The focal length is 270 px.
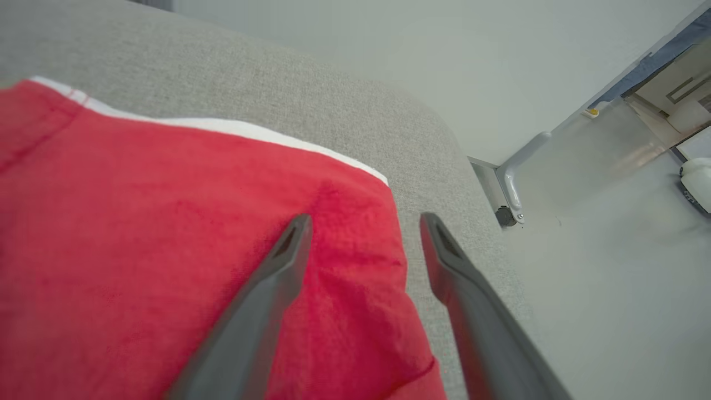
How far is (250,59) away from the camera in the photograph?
0.687 ft

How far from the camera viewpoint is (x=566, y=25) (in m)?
0.559

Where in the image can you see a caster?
(505, 216)

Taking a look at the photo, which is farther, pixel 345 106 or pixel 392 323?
pixel 345 106

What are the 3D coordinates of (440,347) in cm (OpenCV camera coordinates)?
(4.4, 7.6, 13.8)

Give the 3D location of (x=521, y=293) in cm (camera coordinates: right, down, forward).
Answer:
(12.2, 6.9, 19.6)

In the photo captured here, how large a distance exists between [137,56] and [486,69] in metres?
0.689

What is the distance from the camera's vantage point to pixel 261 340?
0.213ft

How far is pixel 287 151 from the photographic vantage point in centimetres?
12.4

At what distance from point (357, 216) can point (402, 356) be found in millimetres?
55

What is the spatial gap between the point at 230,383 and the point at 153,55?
0.198 meters

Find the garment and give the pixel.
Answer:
(167, 250)

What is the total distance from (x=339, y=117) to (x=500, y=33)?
563mm

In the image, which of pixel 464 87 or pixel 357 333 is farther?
pixel 464 87

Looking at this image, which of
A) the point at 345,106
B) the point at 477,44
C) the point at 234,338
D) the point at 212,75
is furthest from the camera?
the point at 477,44

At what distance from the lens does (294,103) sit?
0.199 m

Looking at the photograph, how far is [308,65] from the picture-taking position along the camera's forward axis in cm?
24.5

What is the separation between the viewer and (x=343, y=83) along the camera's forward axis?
0.254m

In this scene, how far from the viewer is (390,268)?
111 mm
